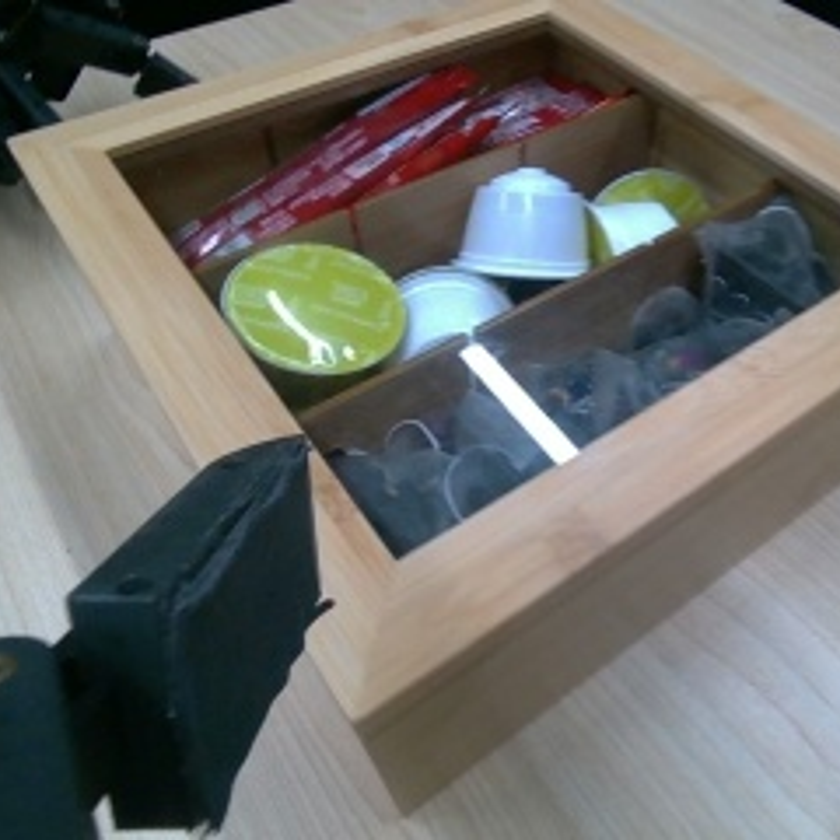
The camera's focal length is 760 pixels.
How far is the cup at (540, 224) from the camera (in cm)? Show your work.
Physical span ≈ 4.1 cm
Endpoints: (467, 224), (586, 224)
Span in pixels = 586 - 467 = 119 px
Distance = focal length * physical span / span in pixels = 760 * 4.1 / 119 = 26.2 cm
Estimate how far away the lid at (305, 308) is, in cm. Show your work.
Physical span ≈ 5.3 cm
Endpoints: (222, 308), (404, 308)
Span in pixels = 404 - 222 = 182 px
Distance = focal length * physical span / span in pixels = 760 * 5.3 / 182 = 22.1 cm
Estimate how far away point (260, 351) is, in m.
0.213
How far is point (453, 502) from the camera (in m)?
0.193
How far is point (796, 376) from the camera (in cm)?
19.7
